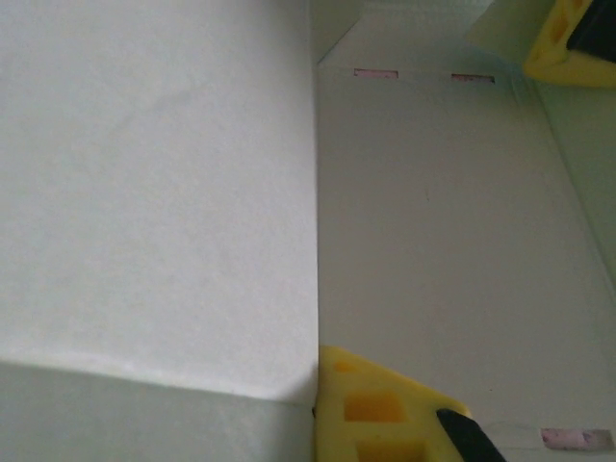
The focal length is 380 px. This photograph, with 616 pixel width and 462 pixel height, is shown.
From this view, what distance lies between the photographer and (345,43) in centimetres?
17.7

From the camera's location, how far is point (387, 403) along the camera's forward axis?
0.229 ft

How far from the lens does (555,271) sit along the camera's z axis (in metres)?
0.129

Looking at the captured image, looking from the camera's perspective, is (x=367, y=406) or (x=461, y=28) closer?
(x=367, y=406)

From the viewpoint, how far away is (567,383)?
112 millimetres

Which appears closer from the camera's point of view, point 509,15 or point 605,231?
point 605,231

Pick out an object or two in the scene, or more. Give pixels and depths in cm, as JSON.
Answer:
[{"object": "raised panel", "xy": [155, 192], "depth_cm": 6.5}]

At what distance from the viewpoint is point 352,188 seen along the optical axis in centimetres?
14.0

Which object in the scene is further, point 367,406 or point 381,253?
point 381,253

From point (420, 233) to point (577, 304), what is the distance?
0.184 ft

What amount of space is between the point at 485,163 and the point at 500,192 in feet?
0.047

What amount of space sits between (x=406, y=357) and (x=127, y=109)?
0.324ft

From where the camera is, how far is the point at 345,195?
139 millimetres

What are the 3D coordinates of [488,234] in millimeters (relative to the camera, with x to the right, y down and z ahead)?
(65, 1, 134)

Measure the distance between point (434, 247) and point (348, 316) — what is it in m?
0.040

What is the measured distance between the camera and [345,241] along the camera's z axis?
0.427ft

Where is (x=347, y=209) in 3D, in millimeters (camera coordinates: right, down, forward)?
(14, -8, 136)

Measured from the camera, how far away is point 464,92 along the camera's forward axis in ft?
0.545
